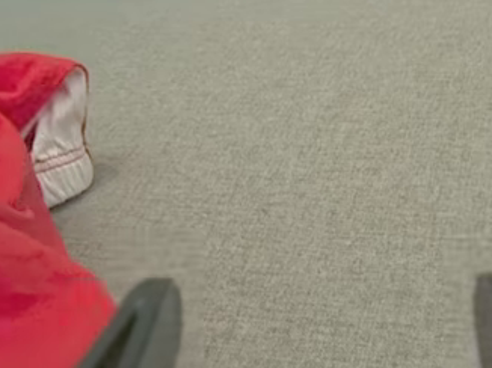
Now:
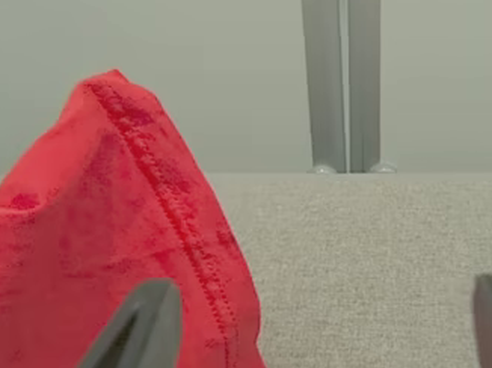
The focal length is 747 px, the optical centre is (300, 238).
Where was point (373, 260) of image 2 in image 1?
out of view
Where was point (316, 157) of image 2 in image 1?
out of view
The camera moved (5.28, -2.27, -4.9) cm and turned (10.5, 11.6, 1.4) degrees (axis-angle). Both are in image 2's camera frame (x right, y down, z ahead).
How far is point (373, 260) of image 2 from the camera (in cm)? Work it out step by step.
Match in image 1: out of view, so can't triangulate
Depth ≈ 38.6 cm
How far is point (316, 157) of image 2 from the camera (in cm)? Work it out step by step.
Match in image 1: out of view, so can't triangulate
Depth ≈ 81.7 cm
